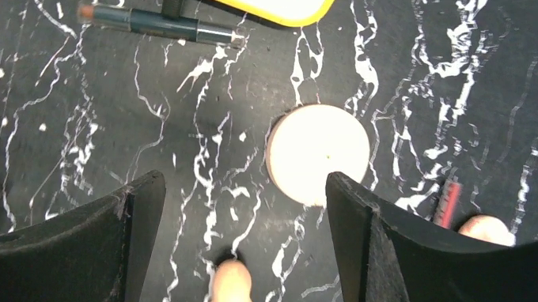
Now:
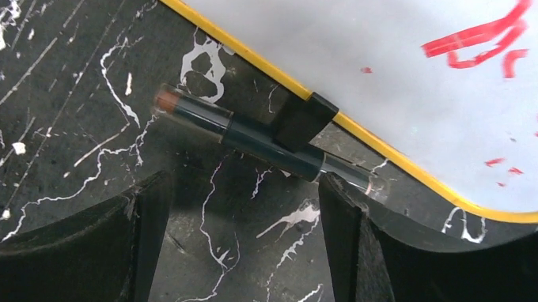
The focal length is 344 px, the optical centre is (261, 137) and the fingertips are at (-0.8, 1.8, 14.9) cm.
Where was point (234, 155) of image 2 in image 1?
[144, 40]
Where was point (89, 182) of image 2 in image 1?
[54, 84]
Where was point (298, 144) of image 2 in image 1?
[174, 13]
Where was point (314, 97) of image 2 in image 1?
out of view
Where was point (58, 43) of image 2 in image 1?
out of view
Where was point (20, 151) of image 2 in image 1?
[0, 75]
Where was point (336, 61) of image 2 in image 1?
out of view
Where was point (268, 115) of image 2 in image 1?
[158, 7]
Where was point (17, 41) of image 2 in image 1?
out of view
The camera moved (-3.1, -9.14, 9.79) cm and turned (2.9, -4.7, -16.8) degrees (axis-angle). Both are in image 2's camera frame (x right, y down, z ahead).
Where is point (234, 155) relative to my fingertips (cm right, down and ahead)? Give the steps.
In image 1: (144, 40)
Lens distortion: small
Without the rotation = (144, 40) rotated by (-2.9, 4.7, 16.8) degrees = (205, 36)
Shift in y = 36 - 155 = -119 px
Pixels from centre = 36 - 137 = -101 px
Depth = (focal length × move down - pixels from centre × move ahead) / shift = (344 × (-9.14) - (-101) × 9.79) / (-119) = (-3144.16 - (-988.79)) / (-119) = -2155.37 / (-119) = 18.1 cm
Right of the camera = (x - centre x) × depth / focal length = (234 - 261) × 18.1 / 344 = -1.4 cm
Down from the camera = (y - centre y) × depth / focal length = (155 - 137) × 18.1 / 344 = 0.9 cm
Offset = (right, down, depth) - fingertips = (-1.4, 0.9, 18.1) - (-0.8, 1.8, 14.9) = (-0.6, -0.9, 3.2) cm
Between the fingers? no
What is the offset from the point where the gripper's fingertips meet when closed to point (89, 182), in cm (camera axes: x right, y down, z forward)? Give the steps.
In image 1: (54, 84)
Lens distortion: small
Without the rotation = (54, 84) rotated by (-2.9, 4.7, 16.8) degrees = (112, 53)
Shift in y = 53 - 182 = -129 px
Pixels from centre = 53 - 137 = -84 px
Depth = (focal length × move down - pixels from centre × move ahead) / shift = (344 × (-9.14) - (-84) × 9.79) / (-129) = (-3144.16 - (-822.36)) / (-129) = -2321.8 / (-129) = 18.0 cm
Right of the camera = (x - centre x) × depth / focal length = (89 - 261) × 18.0 / 344 = -9.0 cm
Down from the camera = (y - centre y) × depth / focal length = (182 - 137) × 18.0 / 344 = 2.4 cm
Offset = (right, down, depth) - fingertips = (-9.0, 2.4, 18.0) - (-0.8, 1.8, 14.9) = (-8.2, 0.6, 3.1) cm
Between the fingers? no
